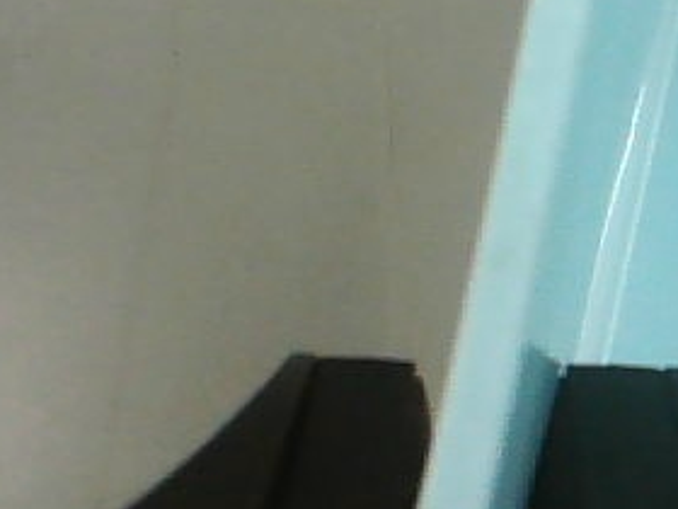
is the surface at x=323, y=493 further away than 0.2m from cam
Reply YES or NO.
NO
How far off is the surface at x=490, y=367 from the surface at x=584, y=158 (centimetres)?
5.8cm
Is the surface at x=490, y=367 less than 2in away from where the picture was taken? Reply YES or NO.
NO
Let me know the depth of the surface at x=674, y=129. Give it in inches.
7.7in
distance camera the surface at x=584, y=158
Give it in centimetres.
14.3cm
